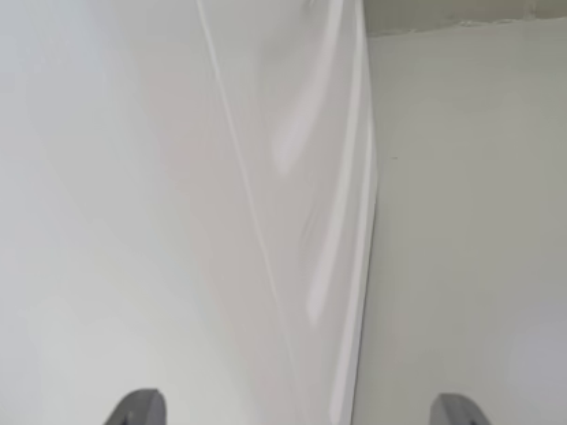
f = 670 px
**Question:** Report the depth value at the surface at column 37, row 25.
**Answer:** Around 0.14m

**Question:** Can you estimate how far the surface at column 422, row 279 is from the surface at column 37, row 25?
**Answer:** Around 0.45m

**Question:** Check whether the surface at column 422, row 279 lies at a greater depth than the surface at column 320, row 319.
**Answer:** Yes

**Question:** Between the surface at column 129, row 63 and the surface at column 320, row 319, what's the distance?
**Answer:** Around 0.22m

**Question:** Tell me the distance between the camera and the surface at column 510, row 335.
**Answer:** Around 0.50m

